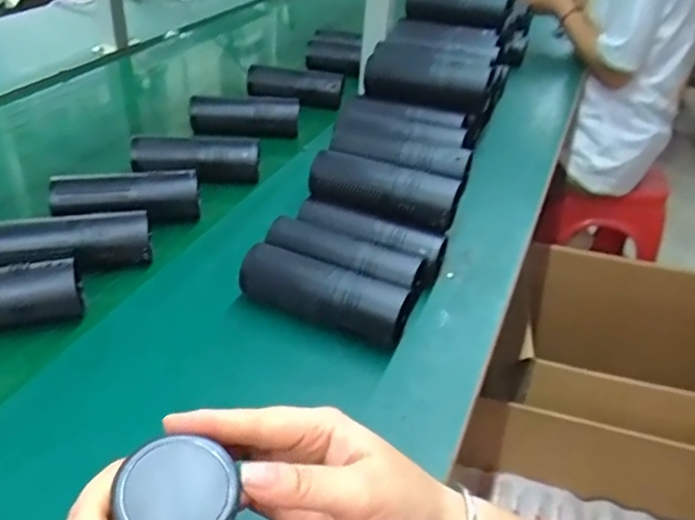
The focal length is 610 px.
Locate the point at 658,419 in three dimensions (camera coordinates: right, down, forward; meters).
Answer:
(0.554, 0.284, 1.084)

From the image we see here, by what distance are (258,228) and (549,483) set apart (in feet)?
2.449

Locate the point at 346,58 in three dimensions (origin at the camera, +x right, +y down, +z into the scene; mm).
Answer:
(-3, -385, 1161)

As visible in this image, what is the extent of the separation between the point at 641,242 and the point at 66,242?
1434 millimetres

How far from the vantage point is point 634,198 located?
1523mm

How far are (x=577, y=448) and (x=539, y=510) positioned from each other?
138mm

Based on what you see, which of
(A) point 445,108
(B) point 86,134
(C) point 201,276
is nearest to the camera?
(C) point 201,276

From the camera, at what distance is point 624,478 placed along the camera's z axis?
1041 millimetres

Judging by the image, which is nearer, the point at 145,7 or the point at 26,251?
the point at 26,251

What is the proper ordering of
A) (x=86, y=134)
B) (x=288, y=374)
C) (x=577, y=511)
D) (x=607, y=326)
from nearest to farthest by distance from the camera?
(x=288, y=374) → (x=577, y=511) → (x=607, y=326) → (x=86, y=134)

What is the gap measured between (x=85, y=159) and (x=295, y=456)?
7.217 ft

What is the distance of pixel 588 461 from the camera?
3.394ft

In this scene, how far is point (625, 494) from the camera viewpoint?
1.053 m

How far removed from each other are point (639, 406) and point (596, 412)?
74 millimetres

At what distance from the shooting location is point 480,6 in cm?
97.6

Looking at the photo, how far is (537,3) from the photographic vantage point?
158.4 cm

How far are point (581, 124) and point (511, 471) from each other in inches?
34.16

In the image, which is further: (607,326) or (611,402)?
(607,326)

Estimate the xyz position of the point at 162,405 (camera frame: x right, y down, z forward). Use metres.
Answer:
(-0.160, 0.125, 0.525)

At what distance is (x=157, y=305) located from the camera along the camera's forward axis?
593 millimetres

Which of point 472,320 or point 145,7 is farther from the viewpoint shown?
point 145,7

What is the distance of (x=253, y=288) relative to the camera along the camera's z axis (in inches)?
23.14

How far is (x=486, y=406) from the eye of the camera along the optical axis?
102.2cm
